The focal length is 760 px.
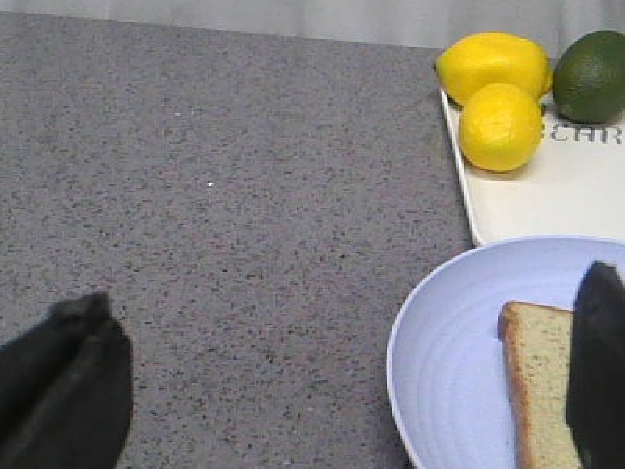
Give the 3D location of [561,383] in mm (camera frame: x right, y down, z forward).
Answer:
(110, 66, 337)

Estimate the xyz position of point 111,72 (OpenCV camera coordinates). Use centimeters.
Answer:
(-16.4, -13.3, 63.5)

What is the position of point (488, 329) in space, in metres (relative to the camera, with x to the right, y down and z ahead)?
(0.090, 0.048, 0.391)

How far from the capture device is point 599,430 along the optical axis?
95 mm

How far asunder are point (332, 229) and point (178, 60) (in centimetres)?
27.6

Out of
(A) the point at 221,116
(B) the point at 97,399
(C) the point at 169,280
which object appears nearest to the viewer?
(B) the point at 97,399

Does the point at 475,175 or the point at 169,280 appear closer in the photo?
the point at 169,280

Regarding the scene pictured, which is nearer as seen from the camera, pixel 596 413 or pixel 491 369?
pixel 596 413

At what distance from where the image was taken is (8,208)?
47.0 cm

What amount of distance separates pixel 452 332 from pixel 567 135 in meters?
0.27

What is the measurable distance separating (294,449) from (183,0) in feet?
1.64

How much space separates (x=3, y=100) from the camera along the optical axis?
1.913ft

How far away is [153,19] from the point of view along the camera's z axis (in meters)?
0.72

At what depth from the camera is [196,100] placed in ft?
1.97

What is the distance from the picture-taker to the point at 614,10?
0.70 metres

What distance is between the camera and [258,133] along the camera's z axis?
0.56 metres

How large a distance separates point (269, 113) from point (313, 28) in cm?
17.0

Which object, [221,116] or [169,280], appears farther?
[221,116]

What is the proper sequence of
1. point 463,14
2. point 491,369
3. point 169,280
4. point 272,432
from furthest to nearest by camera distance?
point 463,14 > point 169,280 > point 491,369 > point 272,432

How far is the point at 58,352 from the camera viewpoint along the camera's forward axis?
8.9 centimetres

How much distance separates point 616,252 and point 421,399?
5.98 inches

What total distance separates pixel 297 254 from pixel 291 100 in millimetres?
206

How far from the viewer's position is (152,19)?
723mm
